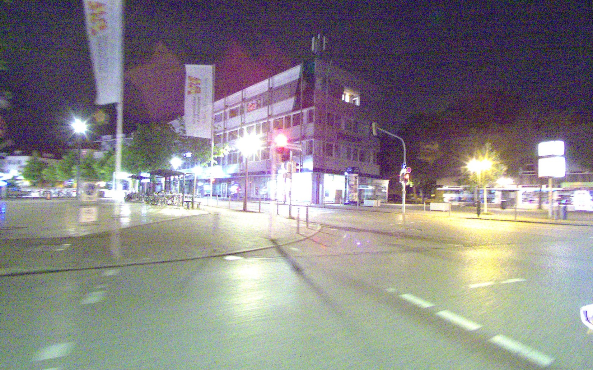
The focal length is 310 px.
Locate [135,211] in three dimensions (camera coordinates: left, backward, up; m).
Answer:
(8.20, -15.66, -1.32)

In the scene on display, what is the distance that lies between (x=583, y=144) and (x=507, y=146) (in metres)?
6.81

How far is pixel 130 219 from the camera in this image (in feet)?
41.0

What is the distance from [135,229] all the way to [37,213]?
788 cm

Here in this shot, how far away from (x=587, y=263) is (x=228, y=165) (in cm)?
4506

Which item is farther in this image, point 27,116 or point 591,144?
point 591,144

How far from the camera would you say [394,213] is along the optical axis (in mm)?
21194

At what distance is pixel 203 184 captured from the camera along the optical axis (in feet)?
189

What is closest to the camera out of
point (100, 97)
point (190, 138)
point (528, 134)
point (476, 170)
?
point (100, 97)

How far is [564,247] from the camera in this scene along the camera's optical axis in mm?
8978

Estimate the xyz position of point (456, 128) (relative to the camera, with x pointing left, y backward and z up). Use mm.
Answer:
(-32436, -61870, 10973)

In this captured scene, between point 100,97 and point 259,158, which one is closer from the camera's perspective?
point 100,97

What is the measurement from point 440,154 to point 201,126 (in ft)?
113

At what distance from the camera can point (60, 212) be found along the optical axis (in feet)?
49.0

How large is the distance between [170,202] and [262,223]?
13.5m

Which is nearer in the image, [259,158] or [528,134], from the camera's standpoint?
[528,134]

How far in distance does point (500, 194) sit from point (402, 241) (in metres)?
43.3

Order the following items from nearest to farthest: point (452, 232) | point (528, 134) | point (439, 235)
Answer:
1. point (439, 235)
2. point (452, 232)
3. point (528, 134)

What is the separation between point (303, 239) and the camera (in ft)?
31.8

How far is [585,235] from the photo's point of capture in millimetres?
12227

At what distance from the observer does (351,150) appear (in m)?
39.6

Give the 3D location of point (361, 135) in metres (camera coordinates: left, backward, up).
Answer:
(-8.68, -40.86, 6.39)

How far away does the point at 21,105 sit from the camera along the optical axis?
6.09m
